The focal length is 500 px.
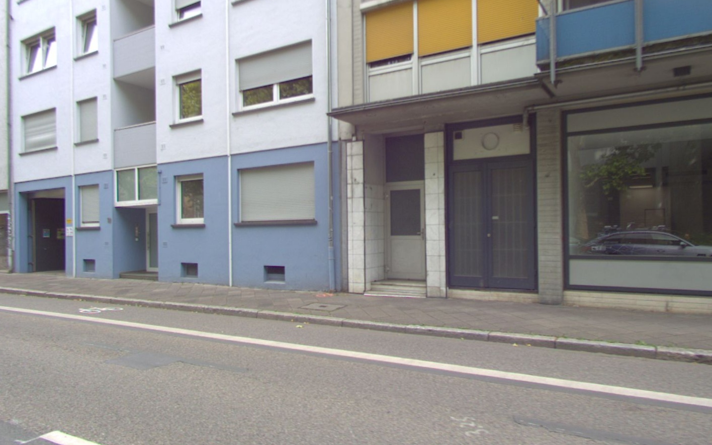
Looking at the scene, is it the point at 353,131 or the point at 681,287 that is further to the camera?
the point at 353,131

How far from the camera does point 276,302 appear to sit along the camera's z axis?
1039cm

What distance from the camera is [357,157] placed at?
10919 mm

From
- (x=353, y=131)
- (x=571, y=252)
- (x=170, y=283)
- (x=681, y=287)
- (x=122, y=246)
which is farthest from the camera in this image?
(x=122, y=246)

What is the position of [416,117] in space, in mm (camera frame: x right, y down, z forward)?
(1244, -2085, 10232)

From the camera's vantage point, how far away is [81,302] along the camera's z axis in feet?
40.6

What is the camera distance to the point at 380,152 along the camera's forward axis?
1148 centimetres

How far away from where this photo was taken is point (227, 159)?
13.0 metres

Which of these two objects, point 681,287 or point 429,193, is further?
point 429,193

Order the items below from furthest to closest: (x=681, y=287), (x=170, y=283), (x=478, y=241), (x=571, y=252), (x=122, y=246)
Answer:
(x=122, y=246)
(x=170, y=283)
(x=478, y=241)
(x=571, y=252)
(x=681, y=287)

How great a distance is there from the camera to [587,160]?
11.3 metres

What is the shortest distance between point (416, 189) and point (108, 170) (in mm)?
10220

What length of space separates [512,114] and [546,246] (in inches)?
95.4

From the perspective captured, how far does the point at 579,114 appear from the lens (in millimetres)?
8740

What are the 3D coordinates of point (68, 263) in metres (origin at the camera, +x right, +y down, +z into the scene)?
(-9.75, 1.36, 16.97)

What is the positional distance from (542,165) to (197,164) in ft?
29.3

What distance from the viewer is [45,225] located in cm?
1971

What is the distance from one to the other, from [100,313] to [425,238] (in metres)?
6.94

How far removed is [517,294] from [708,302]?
2.88 m

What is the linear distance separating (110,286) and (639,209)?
2426cm

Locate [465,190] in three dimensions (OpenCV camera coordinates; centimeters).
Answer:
(214, -61, 979)

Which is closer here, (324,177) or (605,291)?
(605,291)

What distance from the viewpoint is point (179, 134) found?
13960 mm
